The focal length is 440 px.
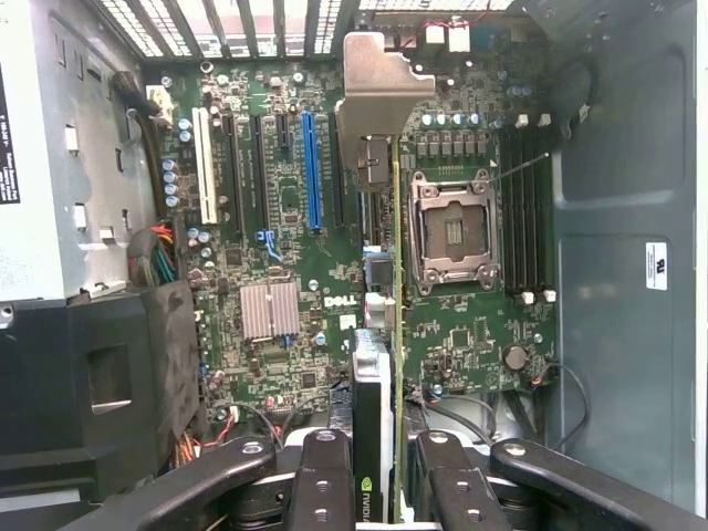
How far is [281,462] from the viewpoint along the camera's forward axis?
3.93 inches

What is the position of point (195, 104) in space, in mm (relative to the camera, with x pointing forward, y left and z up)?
(334, 122, 128)

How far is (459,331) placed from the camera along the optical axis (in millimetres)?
377

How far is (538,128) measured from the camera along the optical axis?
36.8 centimetres

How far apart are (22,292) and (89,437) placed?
0.241 ft

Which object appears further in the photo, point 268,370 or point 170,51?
point 268,370

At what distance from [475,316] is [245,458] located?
313mm

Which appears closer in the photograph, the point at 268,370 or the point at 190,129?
the point at 190,129

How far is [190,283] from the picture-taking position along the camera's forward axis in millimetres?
332

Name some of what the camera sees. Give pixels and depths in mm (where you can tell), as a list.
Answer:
- motherboard [278, 237]: 351 mm
- gpu [373, 377]

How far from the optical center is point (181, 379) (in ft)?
0.921

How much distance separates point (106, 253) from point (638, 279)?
335mm

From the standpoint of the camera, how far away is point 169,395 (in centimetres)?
25.8

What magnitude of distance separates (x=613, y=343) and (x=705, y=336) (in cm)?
8.3

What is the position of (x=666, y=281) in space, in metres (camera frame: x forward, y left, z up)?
(0.268, -0.195, -0.007)

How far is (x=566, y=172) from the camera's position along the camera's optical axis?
1.189 feet

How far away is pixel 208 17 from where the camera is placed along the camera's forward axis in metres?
0.268

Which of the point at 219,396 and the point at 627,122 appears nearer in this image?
the point at 627,122
